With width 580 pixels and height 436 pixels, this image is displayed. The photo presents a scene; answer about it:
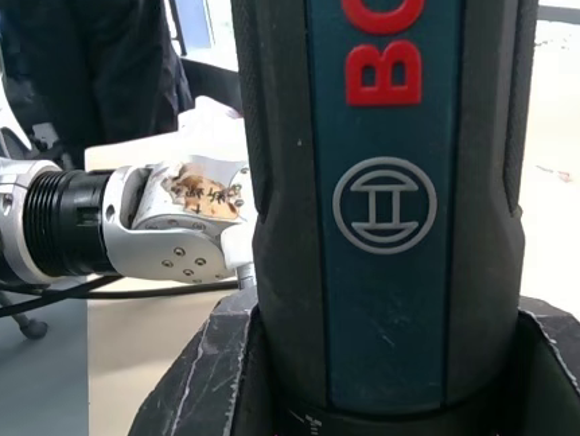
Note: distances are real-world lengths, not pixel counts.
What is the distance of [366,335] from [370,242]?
0.48 inches

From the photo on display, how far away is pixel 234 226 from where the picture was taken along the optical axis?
0.906ft

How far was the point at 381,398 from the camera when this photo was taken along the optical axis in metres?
0.067

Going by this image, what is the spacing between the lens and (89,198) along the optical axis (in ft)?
0.913

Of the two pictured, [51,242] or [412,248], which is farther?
[51,242]

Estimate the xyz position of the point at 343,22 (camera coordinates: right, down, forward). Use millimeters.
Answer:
(6, -21, 56)

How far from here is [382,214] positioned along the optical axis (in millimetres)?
60

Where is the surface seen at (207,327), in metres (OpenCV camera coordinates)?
(-0.011, 0.015, 0.075)

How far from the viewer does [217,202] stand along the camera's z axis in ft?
0.918

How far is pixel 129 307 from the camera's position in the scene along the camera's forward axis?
363 mm

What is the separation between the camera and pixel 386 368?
0.215 ft

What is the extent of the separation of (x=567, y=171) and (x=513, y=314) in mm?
472

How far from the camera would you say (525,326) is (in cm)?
7.2

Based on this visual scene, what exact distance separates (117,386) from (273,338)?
0.258 metres

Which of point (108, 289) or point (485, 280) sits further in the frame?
point (108, 289)

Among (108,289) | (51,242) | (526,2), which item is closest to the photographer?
(526,2)

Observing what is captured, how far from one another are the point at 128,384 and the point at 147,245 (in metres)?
0.084
